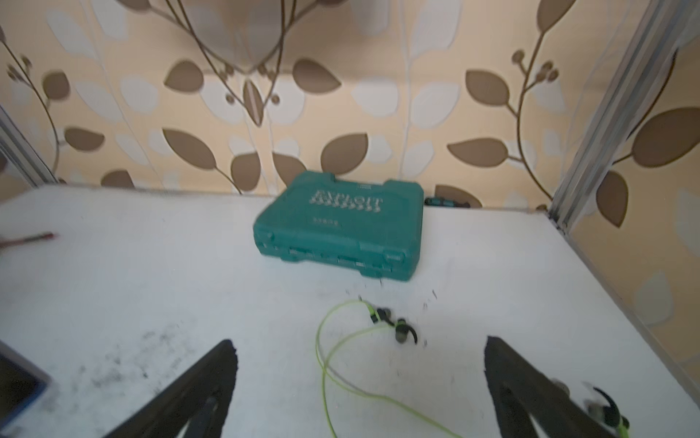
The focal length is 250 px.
Operator: Which of these two is further from the camera: pixel column 566, row 357, pixel column 179, row 296?
Robot: pixel column 179, row 296
Operator: Pixel column 566, row 357 to the earbuds at column 393, row 328, how far?
Robot: approximately 180mm
Operator: In terms of distance to the camera, which is greater: pixel column 432, row 154 or the earbuds at column 393, row 328?
Robot: pixel column 432, row 154
Operator: What's the distance from my viewpoint to pixel column 182, row 71?
Robot: approximately 443mm
Operator: Which of pixel column 161, row 283 or pixel column 77, row 68 is the shorter distance from the camera?
Robot: pixel column 161, row 283
